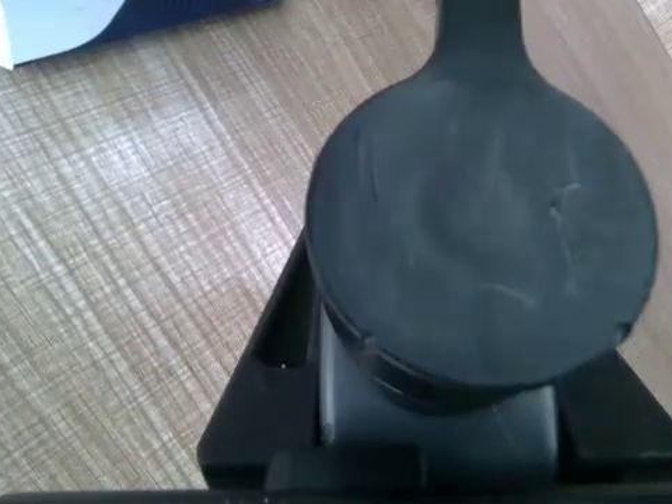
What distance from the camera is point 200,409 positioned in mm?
149

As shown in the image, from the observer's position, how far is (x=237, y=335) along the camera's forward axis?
0.522 feet

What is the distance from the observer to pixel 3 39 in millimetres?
138

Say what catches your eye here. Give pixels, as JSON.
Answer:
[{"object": "black container", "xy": [482, 240]}]

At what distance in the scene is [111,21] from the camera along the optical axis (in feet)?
0.500

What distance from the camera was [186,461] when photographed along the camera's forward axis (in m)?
0.144

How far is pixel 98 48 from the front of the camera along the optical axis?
0.160 m

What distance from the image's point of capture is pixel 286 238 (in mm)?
174
